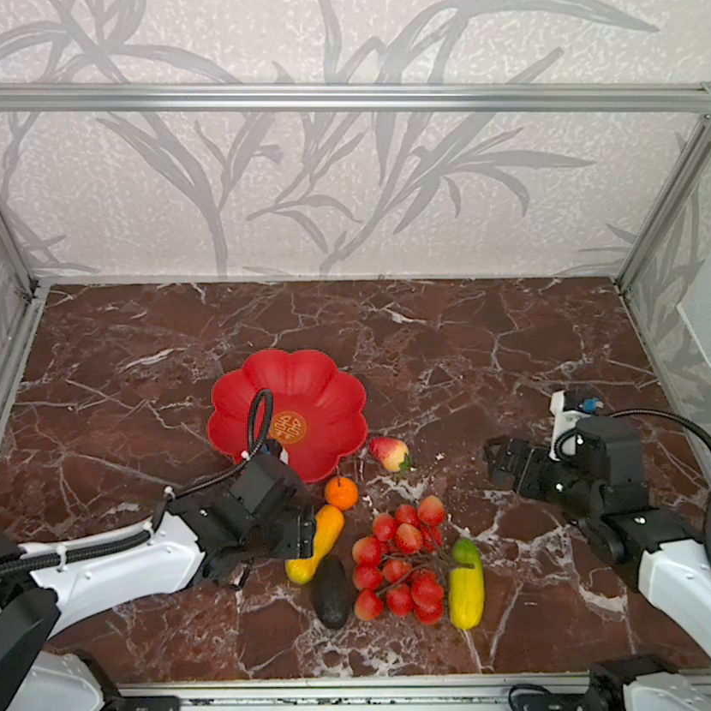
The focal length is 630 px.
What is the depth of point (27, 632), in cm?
42.9
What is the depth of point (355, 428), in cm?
99.0
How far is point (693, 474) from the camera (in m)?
0.980
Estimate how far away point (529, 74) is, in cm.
97.1
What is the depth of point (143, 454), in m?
0.997
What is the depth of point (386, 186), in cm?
112.6
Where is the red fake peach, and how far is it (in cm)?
(394, 454), 94.9 cm
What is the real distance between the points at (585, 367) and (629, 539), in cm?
55.9
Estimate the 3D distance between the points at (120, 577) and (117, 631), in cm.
36.7
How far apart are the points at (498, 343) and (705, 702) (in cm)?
64.9
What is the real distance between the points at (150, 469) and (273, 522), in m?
0.335
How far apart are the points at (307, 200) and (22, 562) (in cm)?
81.9
